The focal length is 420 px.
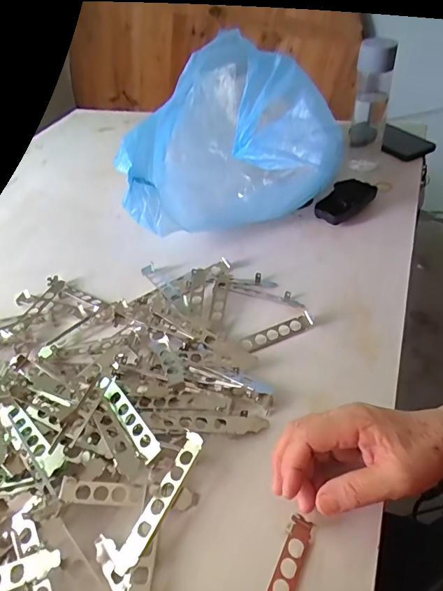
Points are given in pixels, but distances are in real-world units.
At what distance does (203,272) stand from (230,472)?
0.918 ft

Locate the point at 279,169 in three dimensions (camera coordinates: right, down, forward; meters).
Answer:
(0.081, -0.174, 0.578)

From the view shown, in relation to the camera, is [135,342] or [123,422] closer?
[123,422]

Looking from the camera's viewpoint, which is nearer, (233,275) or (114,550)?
(114,550)

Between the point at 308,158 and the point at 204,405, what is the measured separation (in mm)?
340

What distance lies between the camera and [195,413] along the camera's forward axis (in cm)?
41.8

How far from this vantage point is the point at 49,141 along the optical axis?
1001 millimetres

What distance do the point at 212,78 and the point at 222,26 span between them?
1065 mm

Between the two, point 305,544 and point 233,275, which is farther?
point 233,275

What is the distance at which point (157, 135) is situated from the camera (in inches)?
24.49

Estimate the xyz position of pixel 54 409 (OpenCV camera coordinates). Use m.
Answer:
(-0.166, 0.114, 0.416)

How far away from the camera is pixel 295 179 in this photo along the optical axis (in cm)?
59.6

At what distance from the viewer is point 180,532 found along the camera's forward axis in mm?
352

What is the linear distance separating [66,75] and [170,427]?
158.0cm

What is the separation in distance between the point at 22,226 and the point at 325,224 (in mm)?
506

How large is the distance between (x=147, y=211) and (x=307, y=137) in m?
0.23

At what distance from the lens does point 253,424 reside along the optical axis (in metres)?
0.41

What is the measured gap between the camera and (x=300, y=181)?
59.4 cm

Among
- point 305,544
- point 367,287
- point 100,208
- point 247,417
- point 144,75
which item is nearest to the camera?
point 305,544

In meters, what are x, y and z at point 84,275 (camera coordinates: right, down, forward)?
(-0.202, -0.029, 0.618)

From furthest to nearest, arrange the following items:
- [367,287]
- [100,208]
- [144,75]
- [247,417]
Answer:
[144,75]
[100,208]
[367,287]
[247,417]

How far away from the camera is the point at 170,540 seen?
34.8 cm

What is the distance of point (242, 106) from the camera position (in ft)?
1.97
